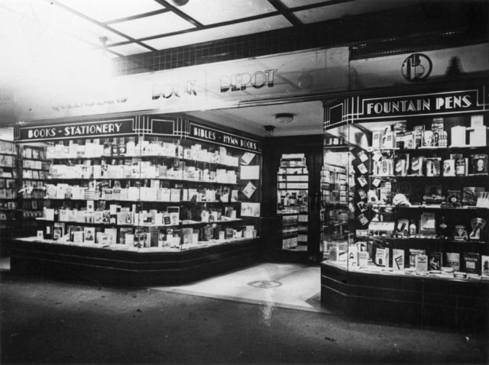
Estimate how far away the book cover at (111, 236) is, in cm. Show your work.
Opposite edges: (110, 228), (110, 244)
Physical span ~ 28.8 cm
Span in pixels = 244 - 228 = 16 px
Focal length ~ 390 px
Distance = focal length * physical span / span in pixels = 390 * 28.8 / 16 = 702.0 cm
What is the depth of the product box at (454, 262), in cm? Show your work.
Opposite edges: (454, 252), (454, 270)
Physical span ~ 22.7 cm
Span in pixels = 270 - 252 = 18 px
Distance = focal length * physical span / span in pixels = 390 * 22.7 / 18 = 491.8 cm
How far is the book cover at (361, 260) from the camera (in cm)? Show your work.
Opposite edges: (362, 251), (362, 267)
Physical span ~ 20.3 cm
Span in pixels = 267 - 251 = 16 px
Distance = focal length * physical span / span in pixels = 390 * 20.3 / 16 = 494.8 cm
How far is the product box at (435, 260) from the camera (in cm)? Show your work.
Opposite edges: (435, 251), (435, 270)
Physical span ~ 23.4 cm
Span in pixels = 270 - 251 = 19 px
Distance = focal length * physical span / span in pixels = 390 * 23.4 / 19 = 480.3 cm
